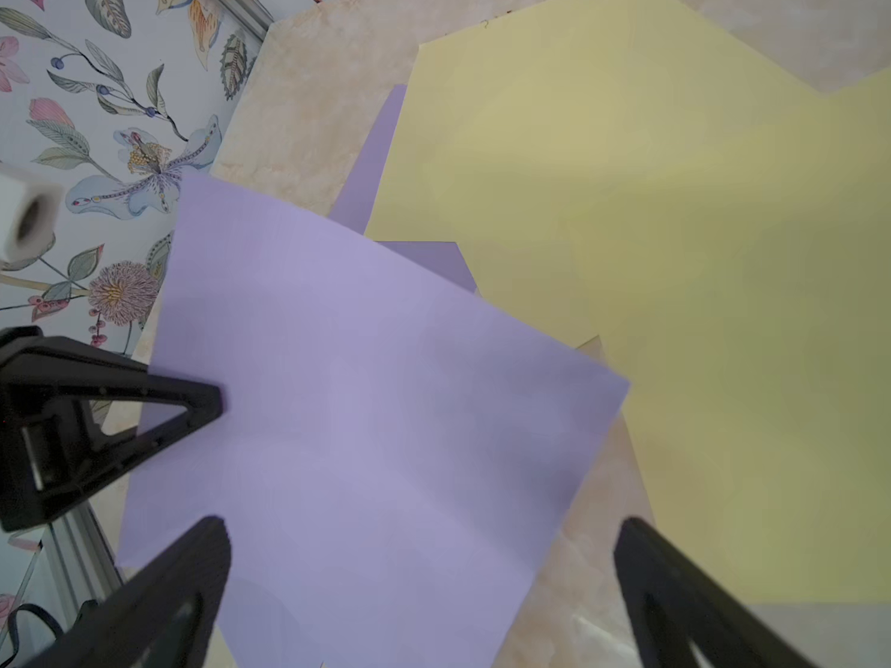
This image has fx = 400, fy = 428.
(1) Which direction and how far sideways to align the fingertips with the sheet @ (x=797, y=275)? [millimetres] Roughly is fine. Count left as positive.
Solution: -173
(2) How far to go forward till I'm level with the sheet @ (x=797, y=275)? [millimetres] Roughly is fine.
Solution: 115
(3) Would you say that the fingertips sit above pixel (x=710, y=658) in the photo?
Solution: yes
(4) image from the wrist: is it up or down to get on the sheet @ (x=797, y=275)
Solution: up
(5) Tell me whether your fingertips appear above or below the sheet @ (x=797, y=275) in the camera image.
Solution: below
